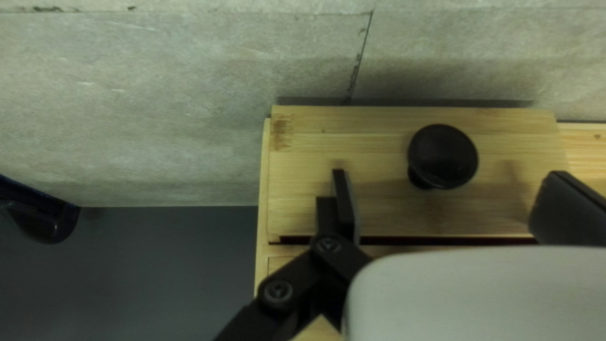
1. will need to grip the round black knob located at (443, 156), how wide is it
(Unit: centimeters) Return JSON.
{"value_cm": 3.2}
